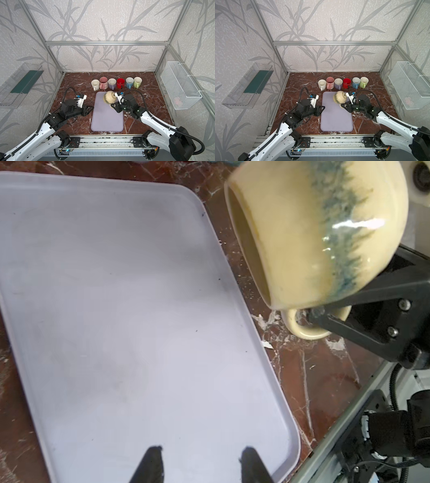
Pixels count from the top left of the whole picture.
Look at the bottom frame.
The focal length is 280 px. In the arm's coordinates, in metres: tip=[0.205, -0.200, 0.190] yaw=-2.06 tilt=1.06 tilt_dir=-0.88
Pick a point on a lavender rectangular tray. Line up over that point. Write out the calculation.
Lavender rectangular tray: at (112, 317)
Going straight down, the gripper lands at: (81, 461)
Offset right in the picture ~ 0.007 m
Offset up in the picture ~ 0.123 m
Picture right, in the arm's axes = (cos(yaw), sin(yaw)) = (cos(-2.06), sin(-2.06)) = (-0.470, -0.883)
Picture up, in the arm's axes = (-sin(yaw), cos(yaw)) = (0.883, -0.470)
Move = offset right * picture right + offset up * picture up = 0.007 * (-0.470, -0.883) + 0.123 * (0.883, -0.470) = (0.105, -0.064) m
New position = tip + move = (0.205, -0.200) + (0.105, -0.064) = (0.310, -0.264) m
Length of the move = sqrt(0.105**2 + (-0.064)**2) = 0.123 m
Lined up already (within 0.02 m)? 0.123 >= 0.02, so no
